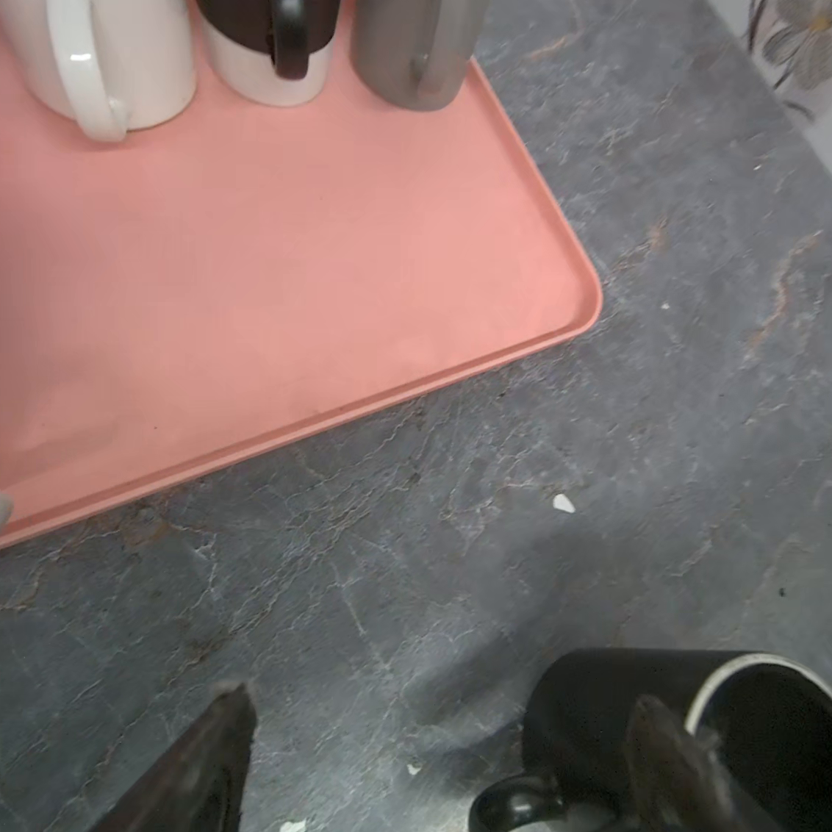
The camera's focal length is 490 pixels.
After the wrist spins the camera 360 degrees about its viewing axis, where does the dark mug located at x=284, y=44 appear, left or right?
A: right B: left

B

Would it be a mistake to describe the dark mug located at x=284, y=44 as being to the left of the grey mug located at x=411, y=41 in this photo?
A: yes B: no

B

